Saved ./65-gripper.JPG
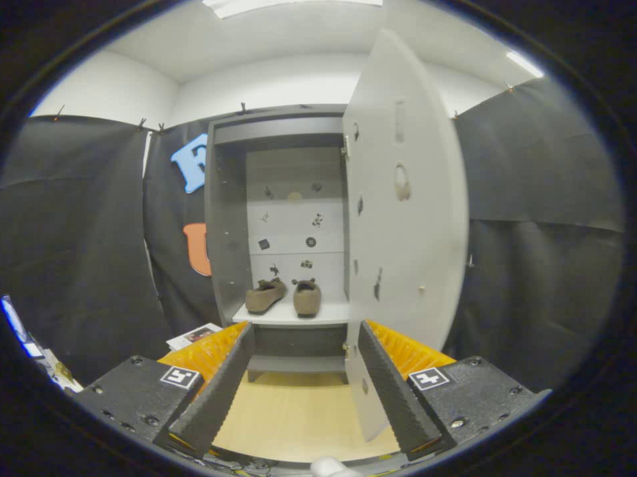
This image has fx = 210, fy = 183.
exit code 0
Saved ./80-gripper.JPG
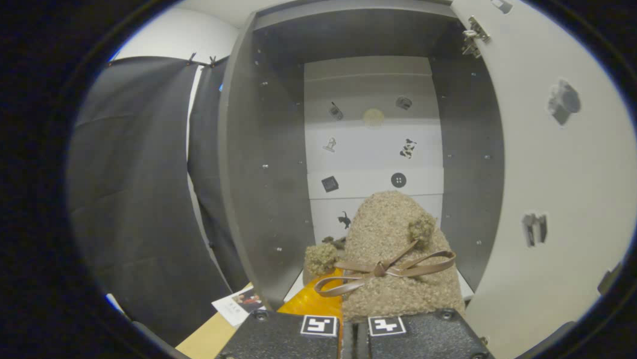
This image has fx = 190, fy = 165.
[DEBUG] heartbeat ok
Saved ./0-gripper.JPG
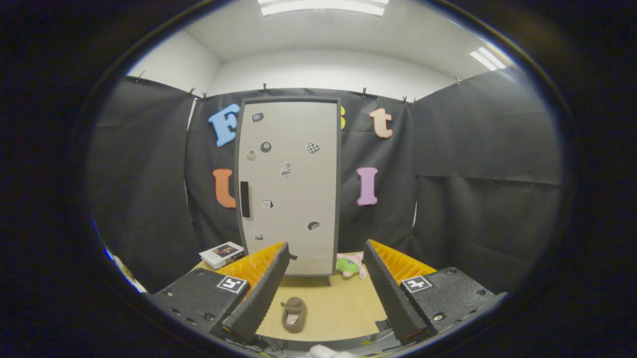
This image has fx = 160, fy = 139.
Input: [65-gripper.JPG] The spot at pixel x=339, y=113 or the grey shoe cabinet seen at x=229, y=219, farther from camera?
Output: grey shoe cabinet seen at x=229, y=219
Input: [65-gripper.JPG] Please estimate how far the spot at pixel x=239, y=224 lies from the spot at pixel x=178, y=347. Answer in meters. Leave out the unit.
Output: 0.614
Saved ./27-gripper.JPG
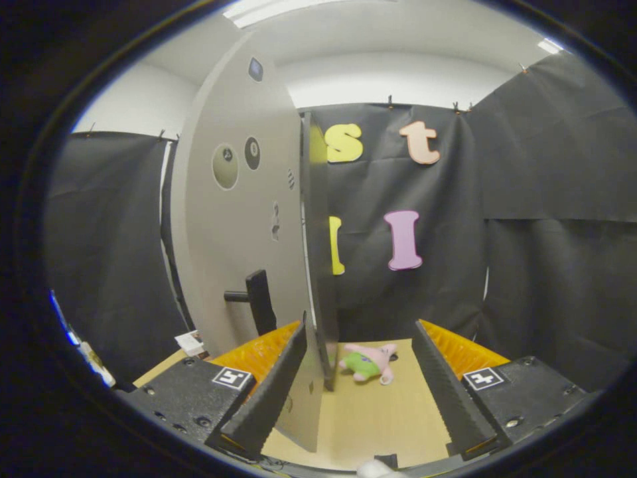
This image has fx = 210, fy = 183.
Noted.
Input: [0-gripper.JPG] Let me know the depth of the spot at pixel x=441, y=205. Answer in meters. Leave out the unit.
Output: 0.873
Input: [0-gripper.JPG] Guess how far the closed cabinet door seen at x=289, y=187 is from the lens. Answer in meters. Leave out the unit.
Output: 0.574
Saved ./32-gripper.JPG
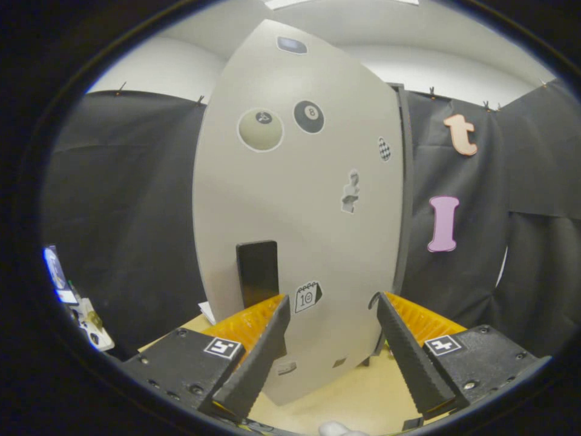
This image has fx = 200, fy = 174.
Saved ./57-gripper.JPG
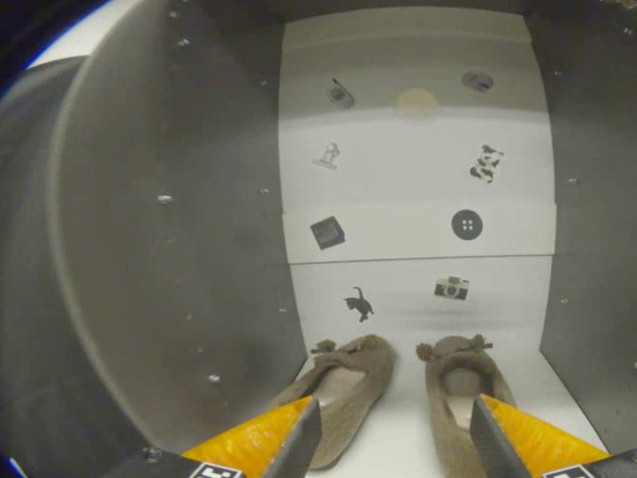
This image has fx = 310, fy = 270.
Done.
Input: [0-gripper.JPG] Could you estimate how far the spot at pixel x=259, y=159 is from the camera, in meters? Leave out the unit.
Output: 0.558
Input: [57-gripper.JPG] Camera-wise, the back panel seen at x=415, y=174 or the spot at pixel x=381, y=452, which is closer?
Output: spot at pixel x=381, y=452
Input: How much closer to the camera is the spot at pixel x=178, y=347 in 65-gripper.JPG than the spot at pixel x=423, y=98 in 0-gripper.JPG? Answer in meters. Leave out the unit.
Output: 0.359
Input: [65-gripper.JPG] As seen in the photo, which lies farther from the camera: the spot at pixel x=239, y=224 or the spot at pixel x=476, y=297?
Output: spot at pixel x=476, y=297
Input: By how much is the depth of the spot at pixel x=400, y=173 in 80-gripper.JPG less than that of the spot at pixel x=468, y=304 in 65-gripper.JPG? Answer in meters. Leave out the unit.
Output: 0.522
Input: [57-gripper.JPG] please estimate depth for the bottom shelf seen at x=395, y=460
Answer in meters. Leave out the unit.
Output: 0.187
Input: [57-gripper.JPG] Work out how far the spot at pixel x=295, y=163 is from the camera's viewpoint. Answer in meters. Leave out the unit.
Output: 0.386
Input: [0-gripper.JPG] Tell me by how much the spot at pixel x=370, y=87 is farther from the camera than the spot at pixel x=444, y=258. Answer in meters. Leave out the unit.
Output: 0.421
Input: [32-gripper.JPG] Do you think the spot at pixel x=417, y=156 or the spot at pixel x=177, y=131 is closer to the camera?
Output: spot at pixel x=417, y=156
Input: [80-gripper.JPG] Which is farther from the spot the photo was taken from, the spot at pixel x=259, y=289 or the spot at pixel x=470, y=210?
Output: spot at pixel x=470, y=210
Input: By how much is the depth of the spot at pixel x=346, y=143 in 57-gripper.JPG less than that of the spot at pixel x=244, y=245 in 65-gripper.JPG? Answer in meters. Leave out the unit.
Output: 0.345
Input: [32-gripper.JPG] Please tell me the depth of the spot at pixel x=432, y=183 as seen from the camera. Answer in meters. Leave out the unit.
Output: 0.742
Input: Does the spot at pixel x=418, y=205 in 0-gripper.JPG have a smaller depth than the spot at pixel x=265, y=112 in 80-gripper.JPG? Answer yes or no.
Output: no
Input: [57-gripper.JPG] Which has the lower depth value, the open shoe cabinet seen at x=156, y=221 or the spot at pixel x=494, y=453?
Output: spot at pixel x=494, y=453
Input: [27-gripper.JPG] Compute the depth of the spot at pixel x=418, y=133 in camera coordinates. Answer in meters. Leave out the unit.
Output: 0.882
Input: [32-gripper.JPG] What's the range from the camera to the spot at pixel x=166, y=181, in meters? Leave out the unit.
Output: 0.920
